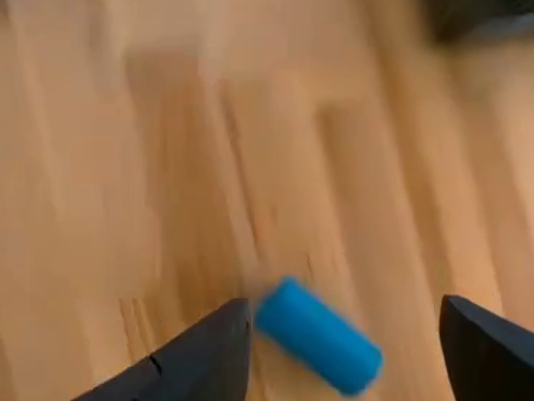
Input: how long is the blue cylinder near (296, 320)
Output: 6.7 cm
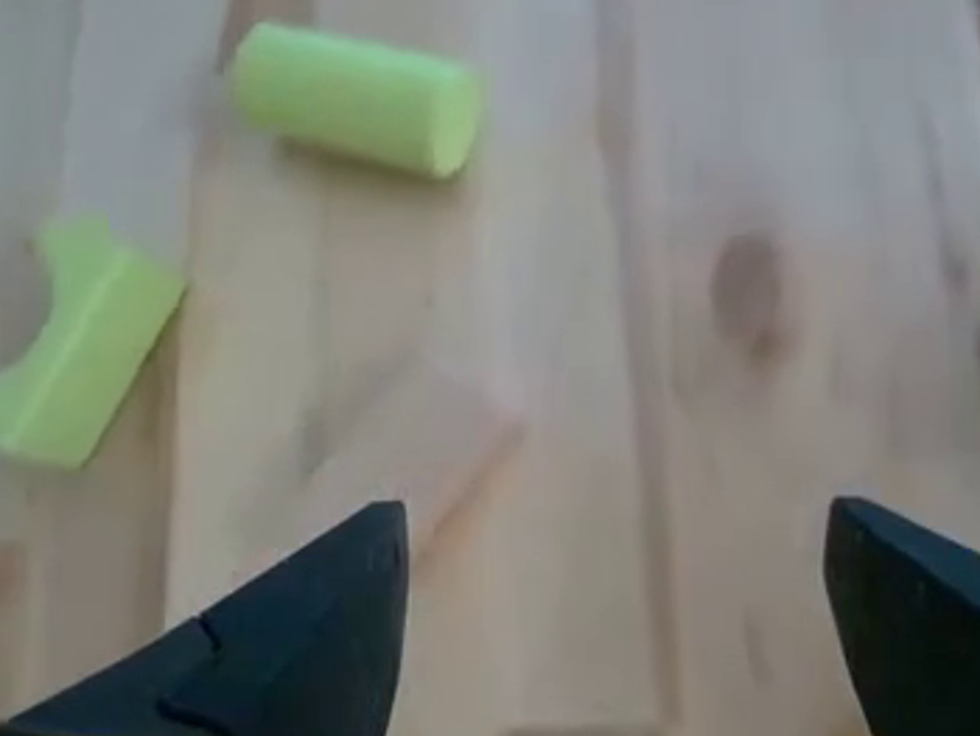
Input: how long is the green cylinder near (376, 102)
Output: 6.8 cm
